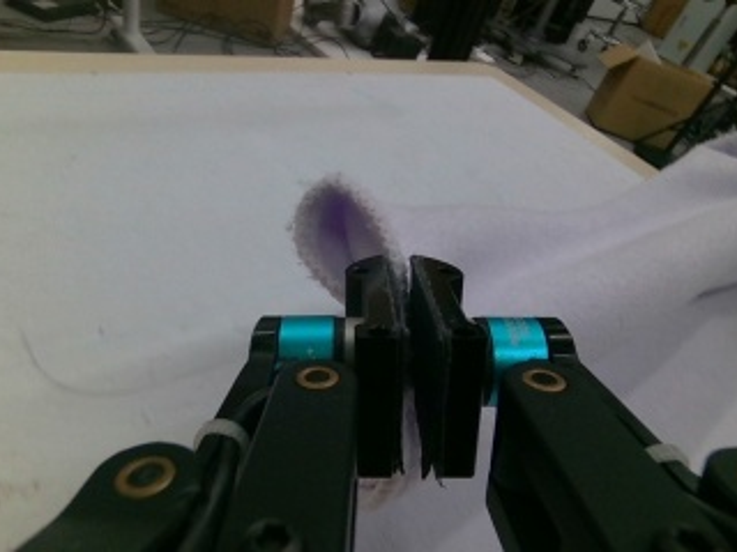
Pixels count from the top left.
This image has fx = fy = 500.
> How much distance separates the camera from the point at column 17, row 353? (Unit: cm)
15.6
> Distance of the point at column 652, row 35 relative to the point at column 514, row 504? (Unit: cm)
458.6
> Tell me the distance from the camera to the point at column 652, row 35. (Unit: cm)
373.7
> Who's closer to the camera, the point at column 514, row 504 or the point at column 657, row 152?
point at column 514, row 504
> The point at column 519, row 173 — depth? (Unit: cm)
38.9
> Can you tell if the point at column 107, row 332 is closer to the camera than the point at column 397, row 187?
Yes
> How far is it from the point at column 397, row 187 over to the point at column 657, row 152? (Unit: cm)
265.1
